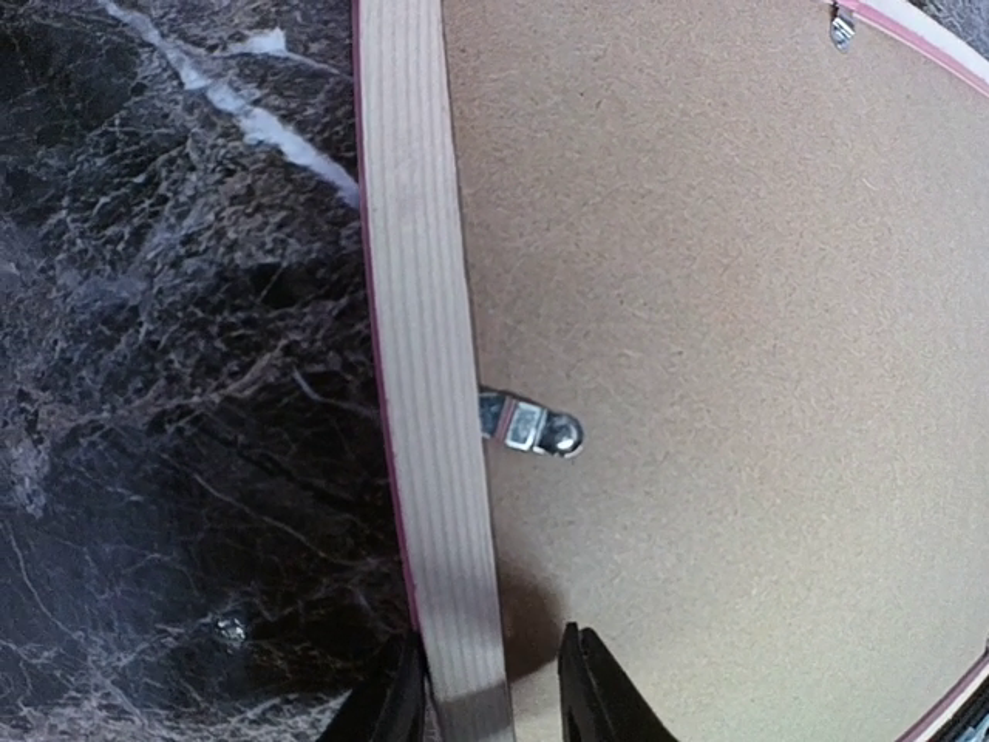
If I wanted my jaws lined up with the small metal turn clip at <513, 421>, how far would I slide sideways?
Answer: 4 mm right
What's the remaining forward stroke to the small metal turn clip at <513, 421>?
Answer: 26 mm
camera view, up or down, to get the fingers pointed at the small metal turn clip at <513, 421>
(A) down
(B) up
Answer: (B)
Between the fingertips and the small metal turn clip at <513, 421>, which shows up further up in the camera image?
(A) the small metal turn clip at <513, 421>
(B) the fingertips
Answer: (A)
